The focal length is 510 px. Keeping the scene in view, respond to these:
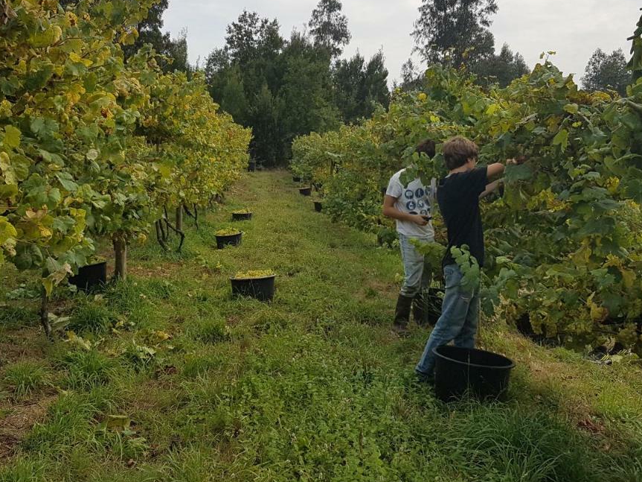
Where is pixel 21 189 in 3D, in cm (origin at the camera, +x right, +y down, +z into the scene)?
(-141, -24, 231)

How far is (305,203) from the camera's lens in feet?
52.2

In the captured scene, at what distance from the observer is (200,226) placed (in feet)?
31.9

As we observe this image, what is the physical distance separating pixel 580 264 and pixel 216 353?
276 cm

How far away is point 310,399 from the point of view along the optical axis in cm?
336

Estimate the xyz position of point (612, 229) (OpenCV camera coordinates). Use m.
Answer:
(1.18, -0.05, 2.11)

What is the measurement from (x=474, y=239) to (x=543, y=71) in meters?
1.14

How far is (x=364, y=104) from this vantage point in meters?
38.0

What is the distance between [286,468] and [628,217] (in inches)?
88.2

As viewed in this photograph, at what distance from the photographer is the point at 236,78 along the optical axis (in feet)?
96.3

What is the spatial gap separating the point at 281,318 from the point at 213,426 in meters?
1.92

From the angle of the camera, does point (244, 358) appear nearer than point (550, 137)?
No

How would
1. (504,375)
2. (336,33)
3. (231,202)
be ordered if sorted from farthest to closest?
(336,33), (231,202), (504,375)

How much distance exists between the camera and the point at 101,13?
394 centimetres

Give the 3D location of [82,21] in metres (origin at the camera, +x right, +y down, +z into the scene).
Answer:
(-1.91, -1.76, 3.86)

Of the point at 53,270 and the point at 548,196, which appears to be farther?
the point at 548,196

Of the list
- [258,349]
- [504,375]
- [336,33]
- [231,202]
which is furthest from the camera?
[336,33]

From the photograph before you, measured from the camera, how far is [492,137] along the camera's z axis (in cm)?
344

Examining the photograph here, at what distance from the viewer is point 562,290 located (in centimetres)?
241

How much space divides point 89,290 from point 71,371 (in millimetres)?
1773

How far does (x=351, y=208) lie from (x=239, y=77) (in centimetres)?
2574

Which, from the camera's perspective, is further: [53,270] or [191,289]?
[191,289]

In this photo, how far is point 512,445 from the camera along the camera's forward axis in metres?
2.93
